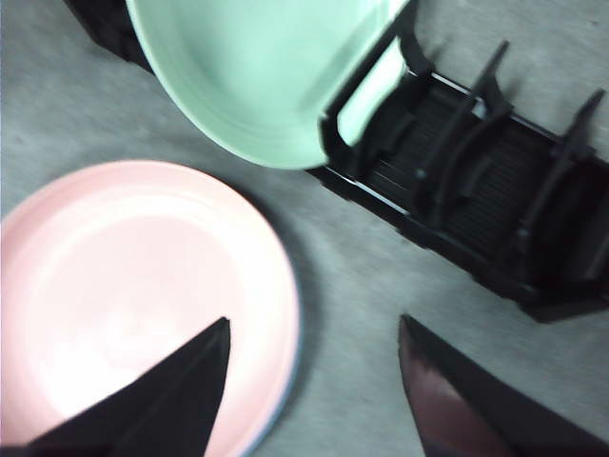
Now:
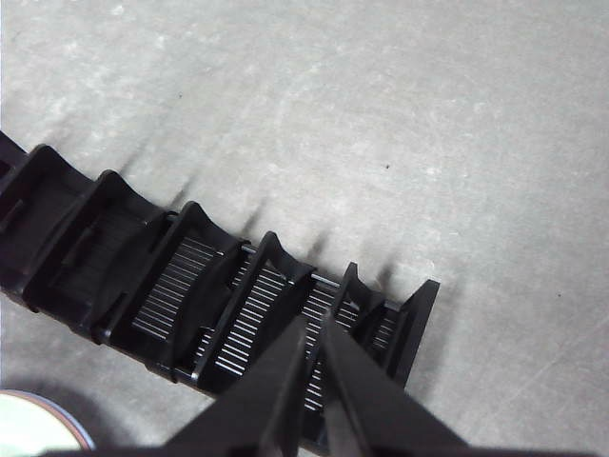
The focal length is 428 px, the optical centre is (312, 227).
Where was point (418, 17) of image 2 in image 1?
out of view
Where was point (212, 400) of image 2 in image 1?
[381, 221]
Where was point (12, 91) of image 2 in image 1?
out of view
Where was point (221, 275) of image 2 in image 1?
[409, 101]
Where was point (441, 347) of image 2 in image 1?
out of view
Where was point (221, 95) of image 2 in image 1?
out of view
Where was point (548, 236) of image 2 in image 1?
out of view
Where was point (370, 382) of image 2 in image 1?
on the gripper
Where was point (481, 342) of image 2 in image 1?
out of view
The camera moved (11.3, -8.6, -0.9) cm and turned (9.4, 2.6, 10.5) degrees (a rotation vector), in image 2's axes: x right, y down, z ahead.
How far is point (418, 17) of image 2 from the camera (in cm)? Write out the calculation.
Same point in image 1: out of view, so can't triangulate
Depth by eye ~ 46.2 cm
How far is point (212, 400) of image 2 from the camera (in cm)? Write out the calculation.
Same point in image 1: (381, 221)
Lens distortion: small
Without the rotation = (381, 221) rotated by (-9.4, -2.6, -10.5) degrees = (366, 280)
Shift in x = 366 - 212 = 154 px
Pixels from centre = 366 - 312 = 54 px
Depth = (focal length * move right - pixels from centre * move ahead) / shift = (428 * 11.3 - 54 * (-0.9)) / 154 = (4836.4 - (-48.6)) / 154 = 4885 / 154 = 31.7 cm
